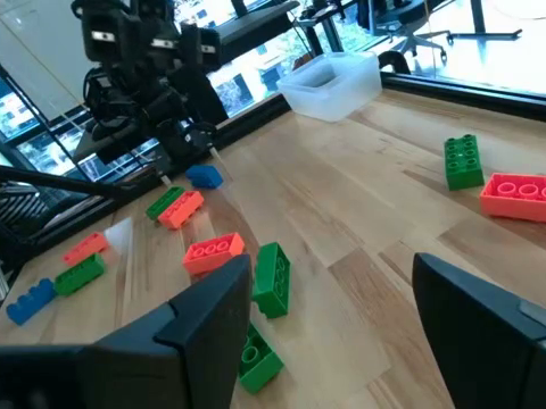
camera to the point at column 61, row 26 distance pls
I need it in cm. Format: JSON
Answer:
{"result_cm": 297.4}
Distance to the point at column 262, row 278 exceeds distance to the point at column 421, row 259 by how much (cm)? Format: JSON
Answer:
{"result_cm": 22.5}
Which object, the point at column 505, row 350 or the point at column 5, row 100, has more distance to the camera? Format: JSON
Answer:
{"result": "point at column 5, row 100"}
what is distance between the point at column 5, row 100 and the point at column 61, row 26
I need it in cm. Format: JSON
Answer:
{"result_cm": 80.1}
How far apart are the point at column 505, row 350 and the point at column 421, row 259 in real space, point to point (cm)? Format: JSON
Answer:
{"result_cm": 4.0}
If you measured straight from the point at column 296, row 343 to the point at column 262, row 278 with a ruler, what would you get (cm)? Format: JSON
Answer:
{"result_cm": 6.3}
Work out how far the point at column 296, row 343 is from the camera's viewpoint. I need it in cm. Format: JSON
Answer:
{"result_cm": 29.1}
